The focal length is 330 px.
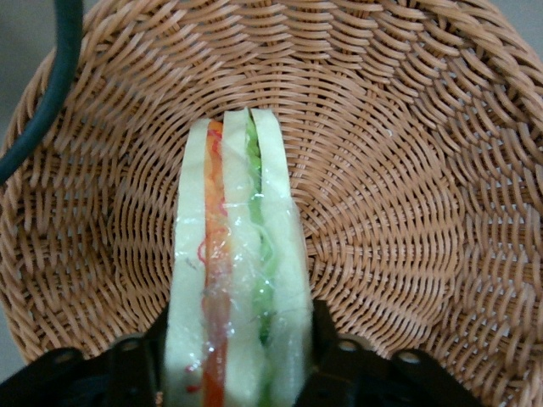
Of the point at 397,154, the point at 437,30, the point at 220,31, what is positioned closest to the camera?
the point at 437,30

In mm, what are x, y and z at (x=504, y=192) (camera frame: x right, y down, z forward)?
(117, -8, 165)

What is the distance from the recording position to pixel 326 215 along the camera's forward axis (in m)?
0.19

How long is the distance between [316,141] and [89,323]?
0.567 feet

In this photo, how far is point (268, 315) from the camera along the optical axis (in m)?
0.13

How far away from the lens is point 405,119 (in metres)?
0.18

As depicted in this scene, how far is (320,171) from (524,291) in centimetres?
12.1

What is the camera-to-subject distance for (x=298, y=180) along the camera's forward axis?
19.2 centimetres

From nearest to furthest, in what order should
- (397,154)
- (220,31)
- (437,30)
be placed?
1. (437,30)
2. (220,31)
3. (397,154)

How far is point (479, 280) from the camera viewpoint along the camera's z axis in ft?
0.61

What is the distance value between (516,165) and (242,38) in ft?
0.49

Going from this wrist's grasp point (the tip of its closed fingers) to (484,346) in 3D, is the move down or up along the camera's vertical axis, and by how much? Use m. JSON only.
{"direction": "down", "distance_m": 0.024}

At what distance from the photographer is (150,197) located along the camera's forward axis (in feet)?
0.66

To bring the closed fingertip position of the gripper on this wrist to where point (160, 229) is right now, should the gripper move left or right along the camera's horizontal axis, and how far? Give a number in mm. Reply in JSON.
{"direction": "left", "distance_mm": 57}

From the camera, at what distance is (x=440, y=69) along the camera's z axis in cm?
15.5

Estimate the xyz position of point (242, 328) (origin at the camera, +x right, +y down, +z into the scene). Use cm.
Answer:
(-1.2, 4.5, 12.2)

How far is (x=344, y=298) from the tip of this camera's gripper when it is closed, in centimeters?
6.8

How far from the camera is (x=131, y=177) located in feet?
0.65

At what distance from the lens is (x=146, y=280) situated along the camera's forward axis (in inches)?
8.26

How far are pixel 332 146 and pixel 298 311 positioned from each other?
0.10 m

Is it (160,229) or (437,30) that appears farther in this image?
(160,229)

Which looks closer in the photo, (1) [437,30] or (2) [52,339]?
(1) [437,30]

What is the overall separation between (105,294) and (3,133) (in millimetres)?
124

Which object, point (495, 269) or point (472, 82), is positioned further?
point (495, 269)

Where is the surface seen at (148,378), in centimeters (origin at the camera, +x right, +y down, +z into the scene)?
(-3.5, 4.7, 9.0)

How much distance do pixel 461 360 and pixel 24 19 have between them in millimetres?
327

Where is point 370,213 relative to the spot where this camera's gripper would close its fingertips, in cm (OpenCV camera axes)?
(6.8, -4.9, 2.6)
